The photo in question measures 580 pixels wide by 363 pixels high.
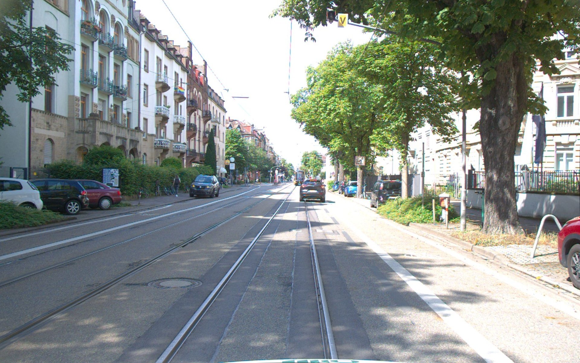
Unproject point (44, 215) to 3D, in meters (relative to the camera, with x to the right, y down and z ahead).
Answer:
(-8.28, 1.17, 16.15)

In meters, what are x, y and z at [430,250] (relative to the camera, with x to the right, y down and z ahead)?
(3.21, 1.61, 11.54)

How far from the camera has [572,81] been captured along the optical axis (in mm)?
33358

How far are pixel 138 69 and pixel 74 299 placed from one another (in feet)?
154

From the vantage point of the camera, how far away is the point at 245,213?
21.3 m

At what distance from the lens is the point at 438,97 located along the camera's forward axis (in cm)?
2580

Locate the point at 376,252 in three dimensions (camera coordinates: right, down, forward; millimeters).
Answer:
(1782, 1547, 10687)

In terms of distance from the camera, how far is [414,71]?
23.8m

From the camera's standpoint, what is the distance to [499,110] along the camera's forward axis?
487 inches

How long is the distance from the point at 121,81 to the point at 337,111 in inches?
784

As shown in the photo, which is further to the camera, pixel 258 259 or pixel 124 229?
pixel 124 229

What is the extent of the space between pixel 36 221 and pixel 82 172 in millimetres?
15746

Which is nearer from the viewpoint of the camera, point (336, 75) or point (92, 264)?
point (92, 264)

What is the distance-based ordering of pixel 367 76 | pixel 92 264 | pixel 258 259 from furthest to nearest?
pixel 367 76 → pixel 258 259 → pixel 92 264

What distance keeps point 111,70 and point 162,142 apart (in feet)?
46.4

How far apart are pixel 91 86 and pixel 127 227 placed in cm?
2513

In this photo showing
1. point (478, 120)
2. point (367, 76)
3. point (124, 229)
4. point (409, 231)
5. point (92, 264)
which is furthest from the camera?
point (367, 76)

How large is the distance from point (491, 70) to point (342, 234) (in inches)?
225

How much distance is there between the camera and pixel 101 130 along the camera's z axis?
36100 millimetres

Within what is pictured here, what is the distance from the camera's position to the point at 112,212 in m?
21.9

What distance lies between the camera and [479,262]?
995 cm

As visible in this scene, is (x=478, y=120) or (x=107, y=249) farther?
(x=478, y=120)

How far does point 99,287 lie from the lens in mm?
6835
